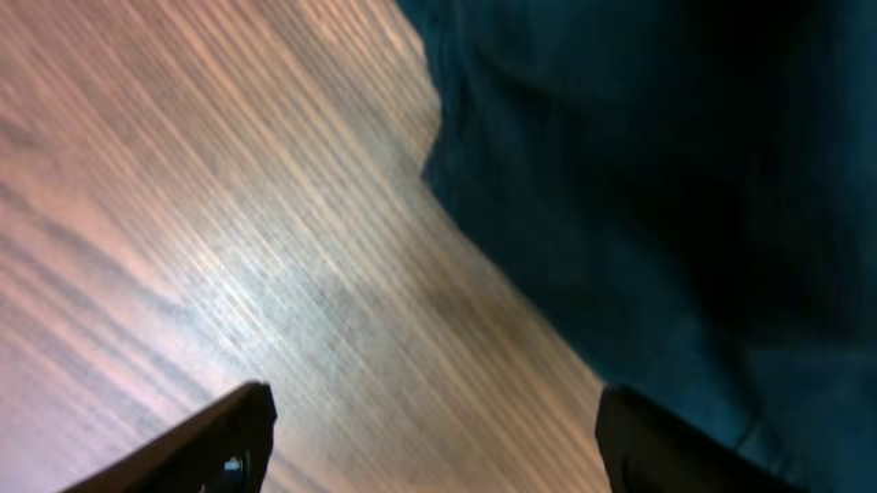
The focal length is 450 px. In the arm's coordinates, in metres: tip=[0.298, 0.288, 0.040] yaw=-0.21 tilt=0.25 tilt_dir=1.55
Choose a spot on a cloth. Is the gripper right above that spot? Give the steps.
Cloth: at (650, 171)
Going straight down, the gripper lands at: (441, 326)
Offset right in the picture ≈ 0.060 m
Offset up in the picture ≈ 0.050 m
Picture right, in the arm's axes = (cos(yaw), sin(yaw)) = (cos(-0.21), sin(-0.21)) = (0.978, -0.208)
Picture up, in the arm's axes = (-sin(yaw), cos(yaw)) = (0.208, 0.978)
Move = offset right × picture right + offset up × picture up = 0.060 × (0.978, -0.208) + 0.050 × (0.208, 0.978) = (0.069, 0.036) m
New position = tip + move = (0.298, 0.288) + (0.069, 0.036) = (0.367, 0.324) m
Distance to move = √(0.069² + 0.036²) = 0.078 m
Lined up (within 0.02 m)? 0.078 ≥ 0.02, so no
